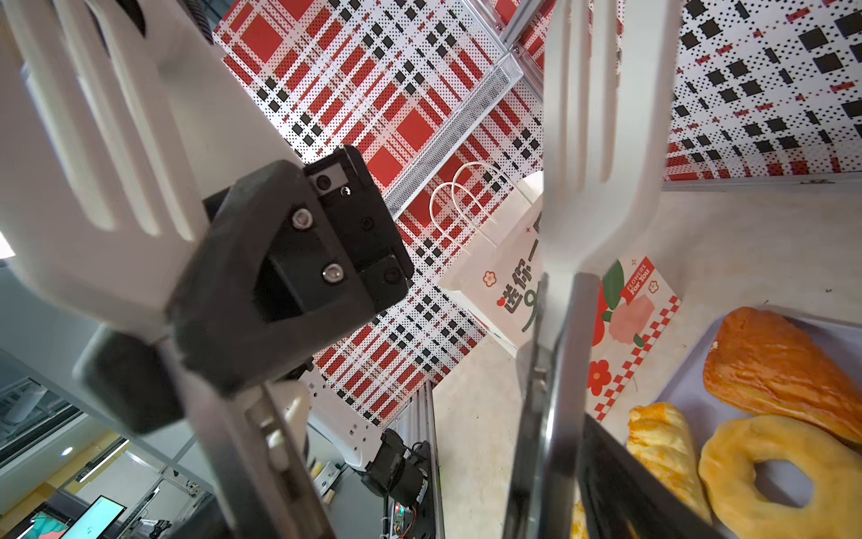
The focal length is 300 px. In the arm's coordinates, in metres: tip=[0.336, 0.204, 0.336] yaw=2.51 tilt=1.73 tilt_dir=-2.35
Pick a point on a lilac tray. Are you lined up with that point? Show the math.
Lilac tray: pixel (782, 483)
Going straight down, the gripper lands at: (433, 435)
Offset right in the image: about 0.103 m
Offset up in the image: about 0.116 m (measured in the arm's xy plane; from this camera angle, the point appears below the landing spot)
Image right, in the arm's axes = (cos(yaw), sin(yaw)) = (cos(2.51), sin(2.51)) = (-0.807, 0.590)
Image up, in the arm's axes = (-sin(yaw), cos(yaw)) = (-0.590, -0.807)
Move = offset right * image right + offset up * image up = 0.103 * (-0.807, 0.590) + 0.116 * (-0.590, -0.807) = (-0.152, -0.033) m
Target = tip + move = (0.336, 0.204) + (-0.152, -0.033) = (0.184, 0.171) m
Length of the move = sqrt((-0.152)^2 + (-0.033)^2) = 0.156 m
Lined up (within 0.02 m)? 0.156 >= 0.02, so no
